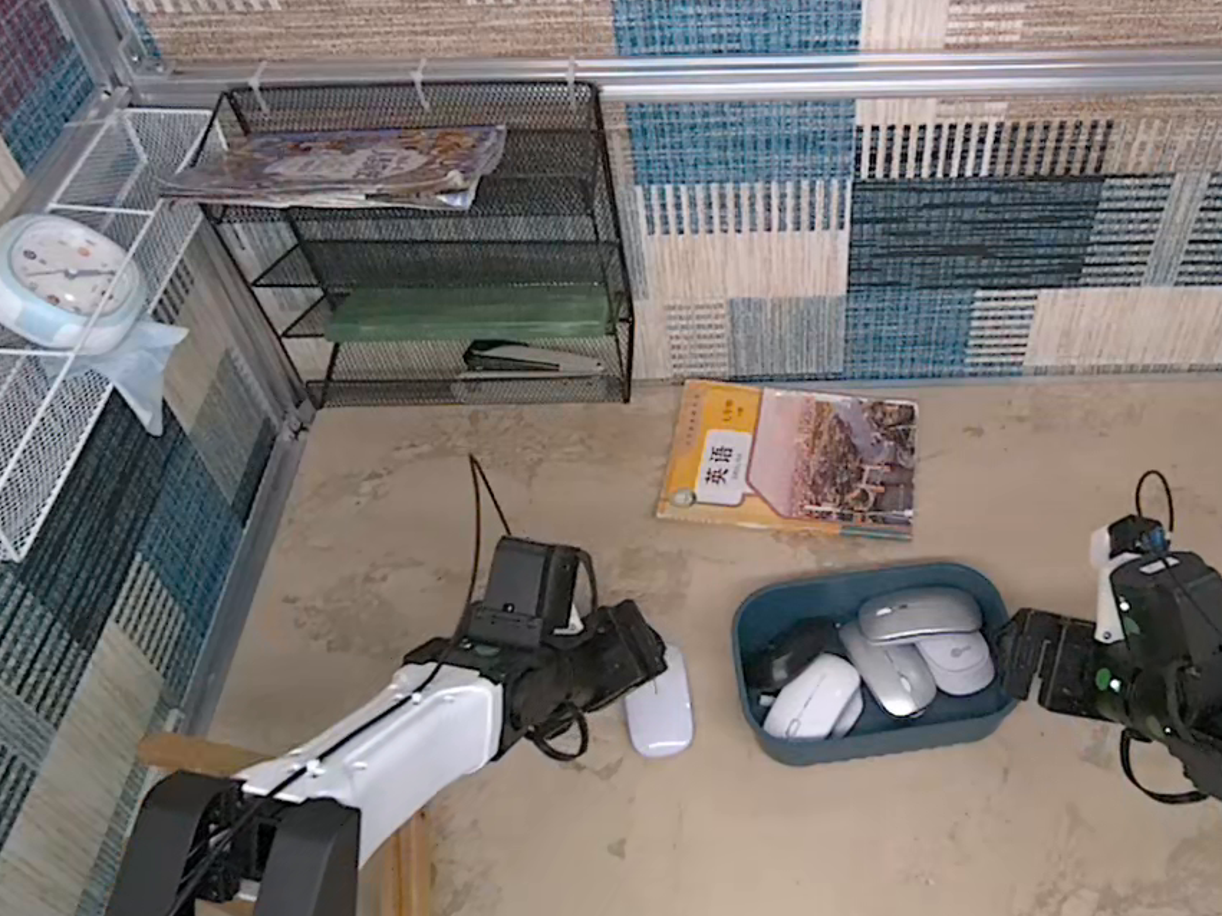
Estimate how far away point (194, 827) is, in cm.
46.5
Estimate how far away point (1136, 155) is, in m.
1.053
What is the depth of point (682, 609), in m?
1.048
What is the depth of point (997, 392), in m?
1.229
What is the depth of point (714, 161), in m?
1.047
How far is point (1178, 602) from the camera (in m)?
0.637
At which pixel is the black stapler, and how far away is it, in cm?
(484, 355), 111.2 cm
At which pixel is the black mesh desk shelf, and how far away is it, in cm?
(384, 237), 109.4 cm
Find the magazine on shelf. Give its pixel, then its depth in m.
(438, 165), 0.887 m
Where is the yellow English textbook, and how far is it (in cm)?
(819, 461), 114.5 cm
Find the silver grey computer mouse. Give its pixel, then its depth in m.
(902, 616), 0.987 m
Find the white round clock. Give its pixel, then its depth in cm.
(46, 280), 76.1 cm
